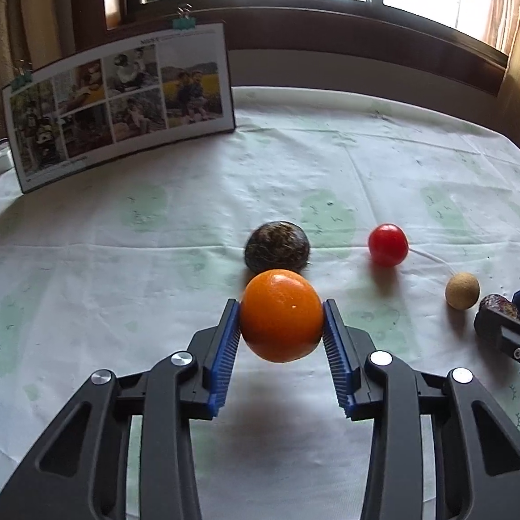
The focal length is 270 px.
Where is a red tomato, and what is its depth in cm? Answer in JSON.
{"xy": [387, 244], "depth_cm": 17.0}
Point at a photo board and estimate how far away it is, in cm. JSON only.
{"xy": [121, 102], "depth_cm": 24.5}
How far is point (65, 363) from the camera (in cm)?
11.5
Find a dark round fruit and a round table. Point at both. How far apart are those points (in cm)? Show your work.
Dark round fruit: at (277, 246), depth ≈ 16.2 cm
Round table: at (416, 147), depth ≈ 31.8 cm
Gap in the image plane ≈ 22.2 cm
Depth gap = 31.8 - 16.2 = 15.6 cm
Total distance = √(gap in the image plane² + depth gap²) = √(22.2² + 15.6²) = 27.1 cm
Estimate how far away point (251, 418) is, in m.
0.11
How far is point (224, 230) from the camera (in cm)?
19.8
